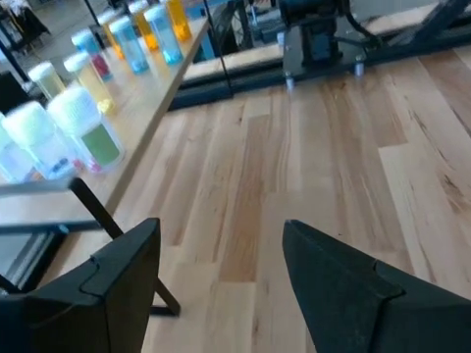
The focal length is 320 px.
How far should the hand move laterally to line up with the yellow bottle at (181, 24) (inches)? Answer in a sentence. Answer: The arm's lateral step to align the jaws with the yellow bottle at (181, 24) is 1.4 inches left.
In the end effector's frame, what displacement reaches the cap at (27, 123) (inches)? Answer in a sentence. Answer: To bring the fingertips to the cap at (27, 123), the gripper must move 5.5 inches left, 0.6 inches up and 5.5 inches forward.
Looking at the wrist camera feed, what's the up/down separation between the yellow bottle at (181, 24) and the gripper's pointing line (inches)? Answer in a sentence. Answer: In the eye-in-hand camera, the up/down gap between the gripper's aim and the yellow bottle at (181, 24) is 4.2 inches up.
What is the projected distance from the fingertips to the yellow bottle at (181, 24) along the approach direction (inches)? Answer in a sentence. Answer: The remaining forward travel before the fingers are even with the yellow bottle at (181, 24) is 15.1 inches.
